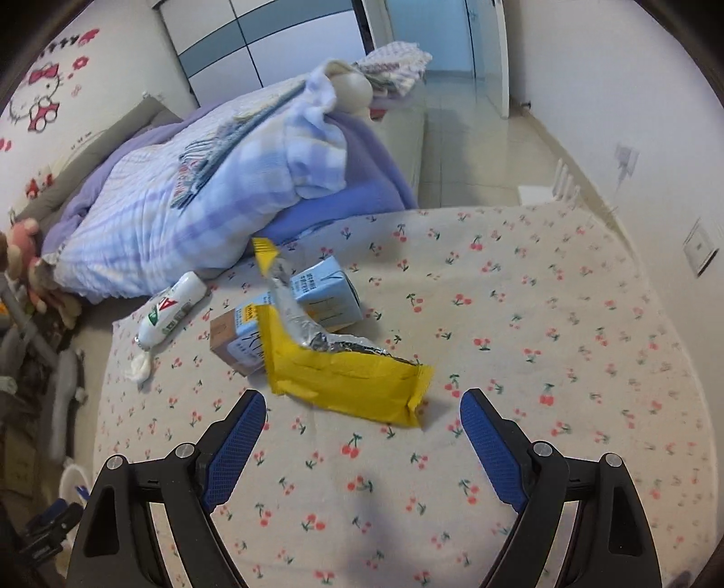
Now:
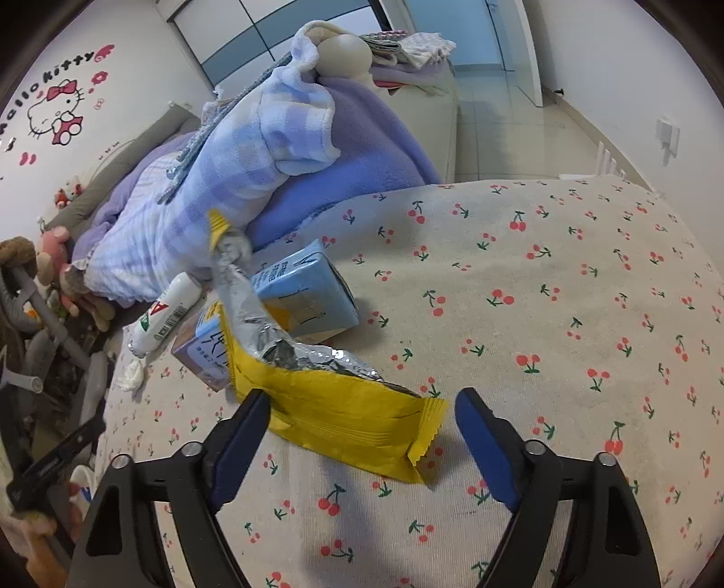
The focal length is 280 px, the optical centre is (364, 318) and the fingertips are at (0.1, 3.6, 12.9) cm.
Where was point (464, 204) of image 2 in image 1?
[436, 228]
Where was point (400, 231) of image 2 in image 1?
[386, 248]
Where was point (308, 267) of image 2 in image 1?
[336, 283]
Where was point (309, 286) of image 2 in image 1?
[334, 295]
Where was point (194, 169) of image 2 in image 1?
[216, 182]
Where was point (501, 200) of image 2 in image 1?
[464, 226]
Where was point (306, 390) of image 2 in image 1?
[342, 365]
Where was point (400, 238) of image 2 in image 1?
[387, 252]
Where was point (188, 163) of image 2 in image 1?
[205, 173]
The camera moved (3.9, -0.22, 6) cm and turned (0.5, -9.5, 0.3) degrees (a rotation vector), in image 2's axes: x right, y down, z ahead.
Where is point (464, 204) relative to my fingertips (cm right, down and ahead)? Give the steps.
Match in image 1: (436, 228)
Lens distortion: too large to triangulate
Depth by eye ≈ 19.0 cm
Right of the camera ≈ 7.5 cm
Down from the camera ≈ -8.7 cm
Offset = (right, down, depth) - fingertips = (7.5, -8.7, 19.0) - (0.1, 3.6, 12.9) = (7.4, -12.3, 6.1) cm
Would the fingertips close on that exact spot? no
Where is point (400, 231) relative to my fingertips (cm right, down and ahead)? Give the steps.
Match in image 1: (386, 248)
Lens distortion: small
With the camera's turn undone = (386, 248) rotated by (-0.5, 9.5, -0.3) degrees = (433, 248)
Parallax in x = 433 - 400 = 33 px
Pixels from centre = 433 - 364 = 69 px
Depth = (focal length * move right - pixels from centre * move ahead) / parallax = (280 * 3.9 - 69 * 6) / 33 = (1092 - 414) / 33 = 678 / 33 = 20.5 cm
Right of the camera ≈ 2.7 cm
Down from the camera ≈ -6.6 cm
Offset = (right, down, depth) - fingertips = (2.7, -6.6, 20.5) - (0.1, 3.6, 12.9) = (2.6, -10.2, 7.6) cm
Would the fingertips close on that exact spot? no
